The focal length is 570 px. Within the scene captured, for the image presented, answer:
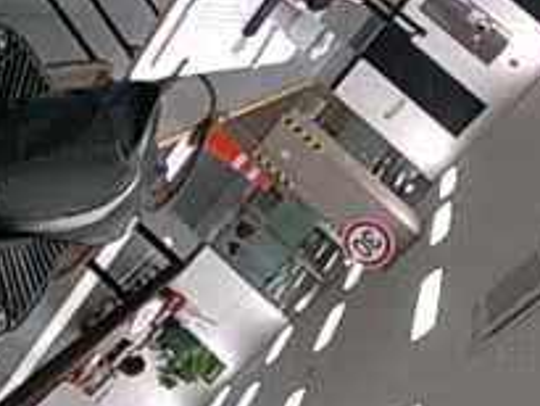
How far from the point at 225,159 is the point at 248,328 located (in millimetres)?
4021

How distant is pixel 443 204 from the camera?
7769 millimetres

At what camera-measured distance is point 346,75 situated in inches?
377.79

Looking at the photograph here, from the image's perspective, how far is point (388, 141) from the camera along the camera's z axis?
958.5cm

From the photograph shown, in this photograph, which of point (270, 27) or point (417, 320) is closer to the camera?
point (270, 27)

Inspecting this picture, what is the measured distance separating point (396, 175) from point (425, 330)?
16.221 feet

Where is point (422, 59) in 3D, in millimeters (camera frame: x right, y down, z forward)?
(2462, -2335, 9217)

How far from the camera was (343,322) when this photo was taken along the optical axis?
7085mm

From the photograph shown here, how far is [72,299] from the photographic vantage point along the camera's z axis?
5.573 meters

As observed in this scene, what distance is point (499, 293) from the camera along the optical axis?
437.8 cm

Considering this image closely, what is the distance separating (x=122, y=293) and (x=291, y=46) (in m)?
1.248

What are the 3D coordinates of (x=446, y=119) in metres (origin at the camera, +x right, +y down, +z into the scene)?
(2.853, -1.358, 9.299)

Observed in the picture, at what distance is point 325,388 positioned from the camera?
5835 mm

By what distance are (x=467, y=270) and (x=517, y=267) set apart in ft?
2.729

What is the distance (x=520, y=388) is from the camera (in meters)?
3.293

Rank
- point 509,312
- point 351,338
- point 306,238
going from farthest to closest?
point 306,238, point 351,338, point 509,312

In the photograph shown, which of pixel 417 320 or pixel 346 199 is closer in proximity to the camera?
pixel 417 320

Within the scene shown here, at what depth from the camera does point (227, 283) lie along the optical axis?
824.2 centimetres

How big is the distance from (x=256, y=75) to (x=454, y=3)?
15.802ft

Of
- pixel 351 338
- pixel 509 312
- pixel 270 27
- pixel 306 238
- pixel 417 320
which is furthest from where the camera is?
pixel 306 238

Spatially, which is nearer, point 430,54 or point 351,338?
point 351,338

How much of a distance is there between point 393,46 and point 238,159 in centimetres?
542.4

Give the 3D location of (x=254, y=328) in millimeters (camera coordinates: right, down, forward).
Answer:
(-238, 1797, 8301)
